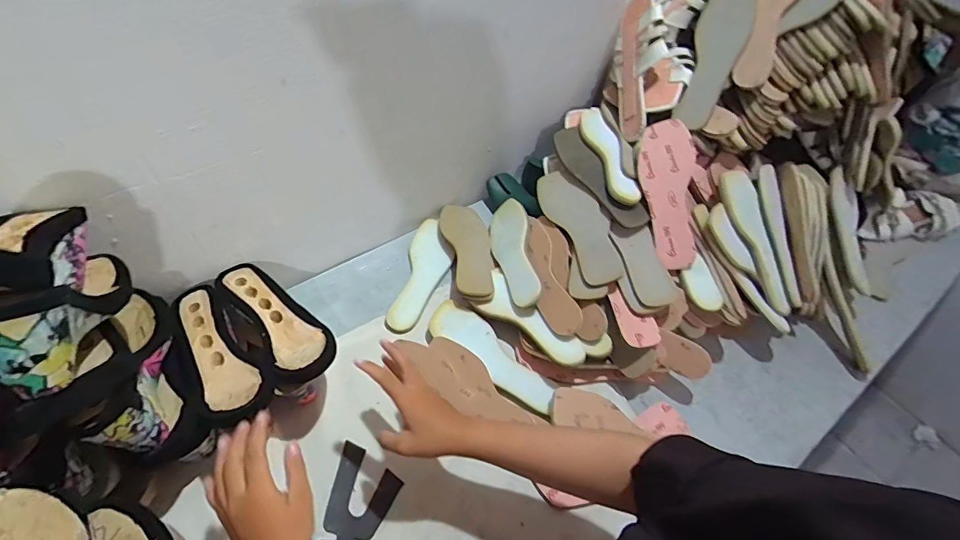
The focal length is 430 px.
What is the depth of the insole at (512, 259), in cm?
75.2
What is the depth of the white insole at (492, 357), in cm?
67.6
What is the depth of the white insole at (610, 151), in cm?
75.5
